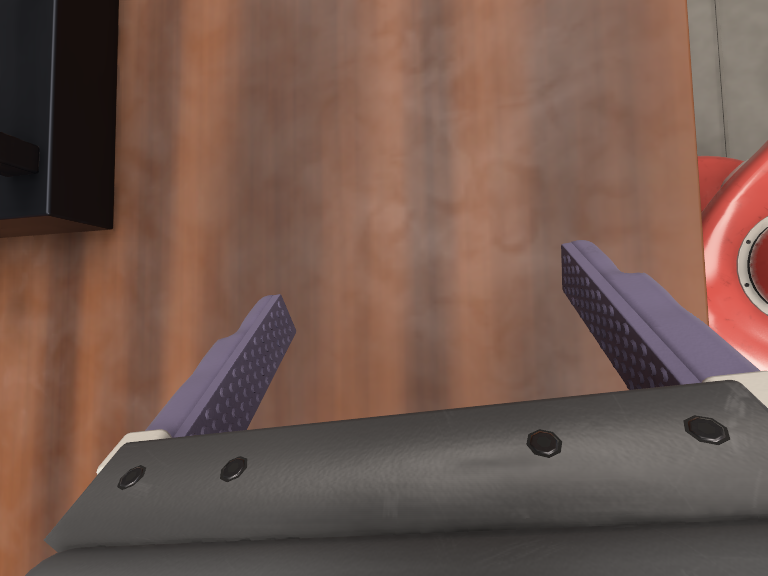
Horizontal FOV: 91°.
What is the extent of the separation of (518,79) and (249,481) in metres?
0.241

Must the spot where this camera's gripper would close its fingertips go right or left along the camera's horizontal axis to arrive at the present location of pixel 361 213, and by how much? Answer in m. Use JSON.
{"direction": "left", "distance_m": 0.027}

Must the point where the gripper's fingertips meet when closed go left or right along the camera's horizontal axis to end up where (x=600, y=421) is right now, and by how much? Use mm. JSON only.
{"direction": "right", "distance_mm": 19}

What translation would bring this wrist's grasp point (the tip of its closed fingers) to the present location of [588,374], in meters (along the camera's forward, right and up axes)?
(0.050, 0.097, -0.045)

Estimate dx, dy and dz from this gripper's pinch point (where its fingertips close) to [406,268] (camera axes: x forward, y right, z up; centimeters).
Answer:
(7.4, 0.1, 1.3)

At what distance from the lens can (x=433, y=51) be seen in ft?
0.755

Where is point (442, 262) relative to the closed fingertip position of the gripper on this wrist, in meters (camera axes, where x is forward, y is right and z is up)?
(0.070, 0.022, 0.017)

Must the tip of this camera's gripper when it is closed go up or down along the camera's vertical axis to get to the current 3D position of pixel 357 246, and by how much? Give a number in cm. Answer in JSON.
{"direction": "up", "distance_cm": 2.7}

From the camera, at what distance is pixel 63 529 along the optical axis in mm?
62

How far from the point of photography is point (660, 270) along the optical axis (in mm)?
198

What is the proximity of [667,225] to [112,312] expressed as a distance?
0.356m

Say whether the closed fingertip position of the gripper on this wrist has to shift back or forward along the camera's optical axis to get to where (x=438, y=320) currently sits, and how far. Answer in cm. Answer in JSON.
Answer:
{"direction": "forward", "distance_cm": 6.9}

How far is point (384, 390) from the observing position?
0.225 meters

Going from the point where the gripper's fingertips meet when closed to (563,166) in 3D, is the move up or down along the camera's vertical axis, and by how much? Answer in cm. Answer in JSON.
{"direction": "up", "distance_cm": 7.0}

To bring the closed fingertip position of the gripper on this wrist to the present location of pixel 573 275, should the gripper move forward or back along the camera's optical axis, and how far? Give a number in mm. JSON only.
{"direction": "back", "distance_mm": 24}

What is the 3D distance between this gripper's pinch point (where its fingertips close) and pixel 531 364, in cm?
9.8

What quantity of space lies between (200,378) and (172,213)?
0.634 ft

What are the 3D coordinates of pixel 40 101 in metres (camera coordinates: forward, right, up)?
(0.236, -0.216, 0.117)

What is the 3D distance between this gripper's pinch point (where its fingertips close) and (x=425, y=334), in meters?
0.075

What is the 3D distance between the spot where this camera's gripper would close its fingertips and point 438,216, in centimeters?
8.7
